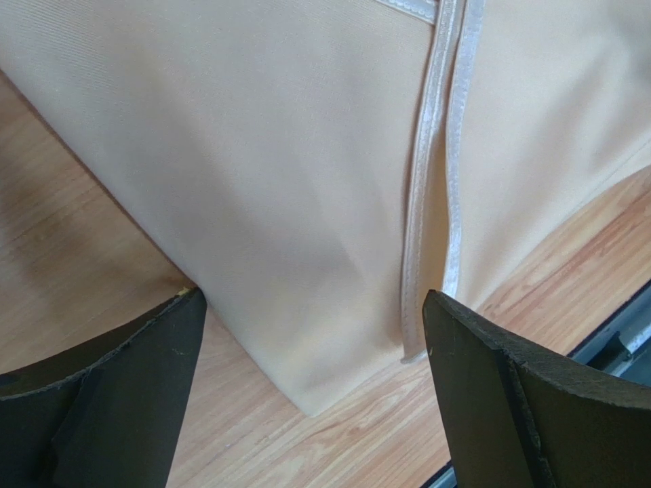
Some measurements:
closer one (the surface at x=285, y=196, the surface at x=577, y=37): The surface at x=285, y=196
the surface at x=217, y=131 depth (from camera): 13.8 cm
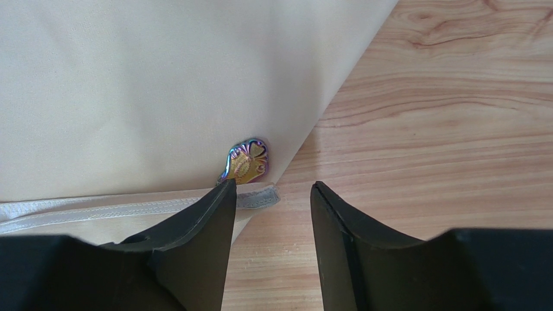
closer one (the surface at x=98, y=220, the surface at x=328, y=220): The surface at x=328, y=220
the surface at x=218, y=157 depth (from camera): 18.1 cm
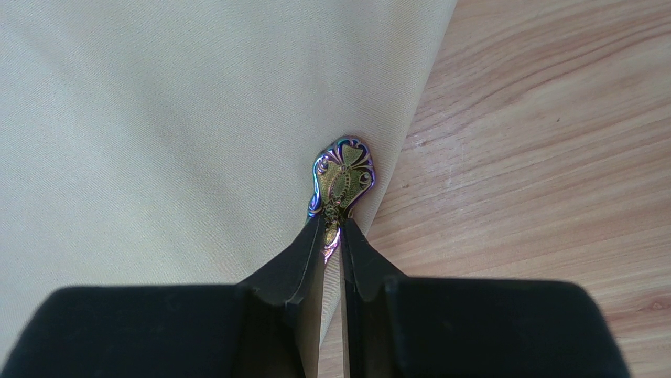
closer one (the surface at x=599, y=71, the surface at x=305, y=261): The surface at x=305, y=261
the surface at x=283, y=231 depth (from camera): 16.2 cm
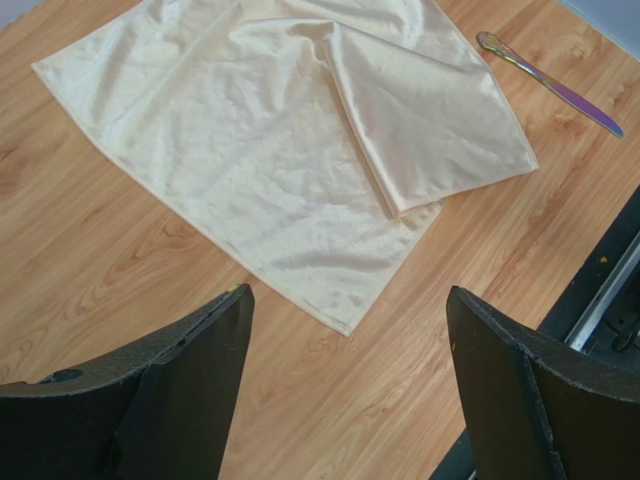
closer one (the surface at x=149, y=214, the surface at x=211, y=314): The surface at x=211, y=314
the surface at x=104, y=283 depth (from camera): 46.6 cm
